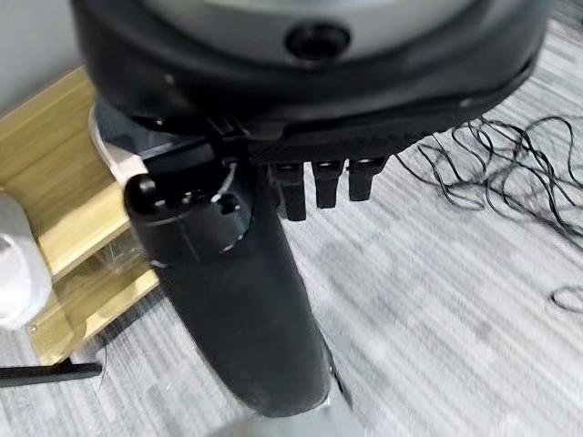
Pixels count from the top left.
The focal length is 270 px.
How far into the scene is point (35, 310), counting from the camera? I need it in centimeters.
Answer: Estimated at 33.1 centimeters.
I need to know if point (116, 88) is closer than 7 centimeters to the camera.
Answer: yes
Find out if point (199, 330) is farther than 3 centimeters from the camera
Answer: yes
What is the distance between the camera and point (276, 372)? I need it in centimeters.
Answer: Estimated at 7.7 centimeters.
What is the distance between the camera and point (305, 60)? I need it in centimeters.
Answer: That's 4.2 centimeters.
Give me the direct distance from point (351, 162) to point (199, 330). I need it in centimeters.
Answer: I'd say 8.9 centimeters.
